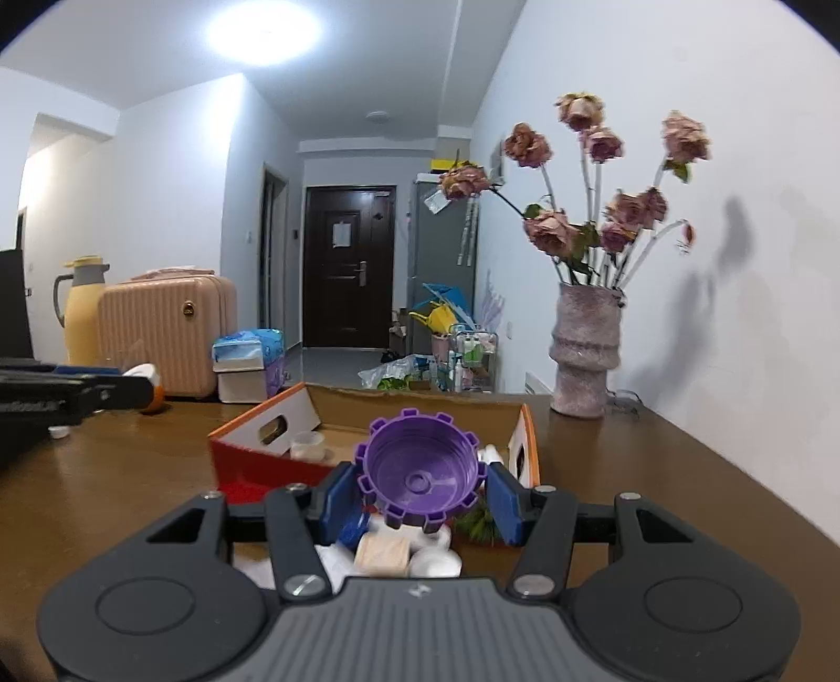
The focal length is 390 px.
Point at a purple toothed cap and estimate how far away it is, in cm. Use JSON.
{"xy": [419, 478], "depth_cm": 14.9}
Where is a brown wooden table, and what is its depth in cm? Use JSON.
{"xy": [130, 461], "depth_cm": 41.4}
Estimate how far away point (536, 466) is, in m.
0.34
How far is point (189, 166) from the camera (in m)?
2.33
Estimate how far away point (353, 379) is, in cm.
369.6
